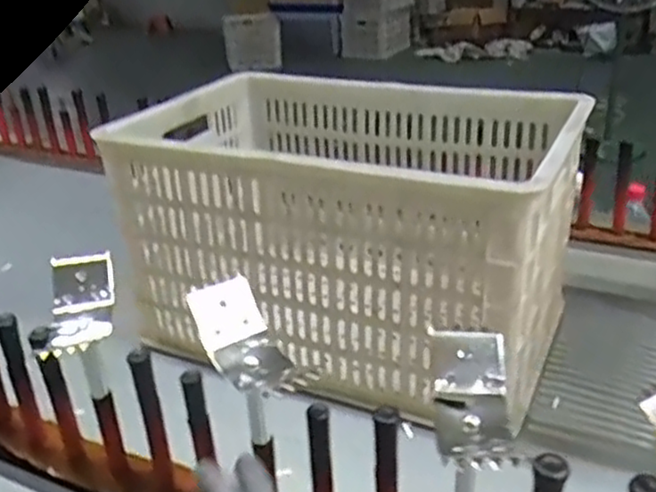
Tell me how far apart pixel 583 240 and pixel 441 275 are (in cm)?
41.3

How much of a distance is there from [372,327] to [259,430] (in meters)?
0.181

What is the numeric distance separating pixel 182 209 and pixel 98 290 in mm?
161

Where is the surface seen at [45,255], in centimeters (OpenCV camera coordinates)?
(-42.8, 1.4, 104.5)

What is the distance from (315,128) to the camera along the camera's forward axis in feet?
2.757

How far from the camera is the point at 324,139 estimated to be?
33.17 inches

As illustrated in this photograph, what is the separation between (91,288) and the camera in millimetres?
536

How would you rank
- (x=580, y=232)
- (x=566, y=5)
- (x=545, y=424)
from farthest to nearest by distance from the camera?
1. (x=566, y=5)
2. (x=580, y=232)
3. (x=545, y=424)

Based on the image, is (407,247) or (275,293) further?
(275,293)

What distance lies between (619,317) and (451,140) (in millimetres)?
286

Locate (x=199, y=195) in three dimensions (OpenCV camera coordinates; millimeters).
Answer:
(-123, -48, 661)

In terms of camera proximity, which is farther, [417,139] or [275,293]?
[417,139]

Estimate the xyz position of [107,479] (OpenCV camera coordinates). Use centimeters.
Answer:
(-19.3, 20.3, 60.3)

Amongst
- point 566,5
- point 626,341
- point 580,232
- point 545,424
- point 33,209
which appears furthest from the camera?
point 566,5

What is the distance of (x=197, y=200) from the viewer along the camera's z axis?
2.179ft

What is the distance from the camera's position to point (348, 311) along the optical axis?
0.650m

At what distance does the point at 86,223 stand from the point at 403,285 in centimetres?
63.4

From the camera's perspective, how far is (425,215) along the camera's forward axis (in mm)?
557

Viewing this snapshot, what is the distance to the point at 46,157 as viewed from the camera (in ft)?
4.080

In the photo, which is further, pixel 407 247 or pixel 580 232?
pixel 580 232

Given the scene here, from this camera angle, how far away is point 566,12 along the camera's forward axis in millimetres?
2693

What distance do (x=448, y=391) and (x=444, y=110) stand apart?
0.418 metres

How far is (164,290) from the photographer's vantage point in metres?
0.735
